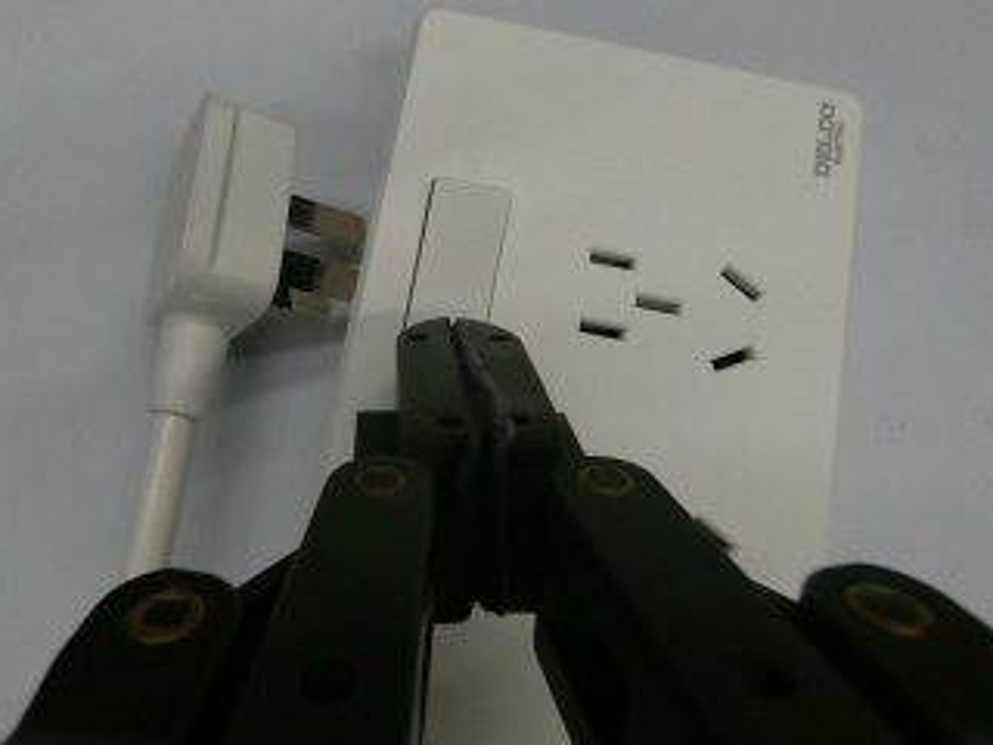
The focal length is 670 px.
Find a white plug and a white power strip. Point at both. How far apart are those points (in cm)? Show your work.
White plug: pixel (224, 218), depth ≈ 10.6 cm
White power strip: pixel (612, 215), depth ≈ 11.9 cm
Gap across the image ≈ 6.5 cm
Depth gap = 11.9 − 10.6 = 1.3 cm
Straight-line distance = √(gap across the image² + depth gap²) = √(6.5² + 1.3²) = 6.6 cm
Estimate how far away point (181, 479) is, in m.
0.111
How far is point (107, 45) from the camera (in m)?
0.147
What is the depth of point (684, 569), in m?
0.061
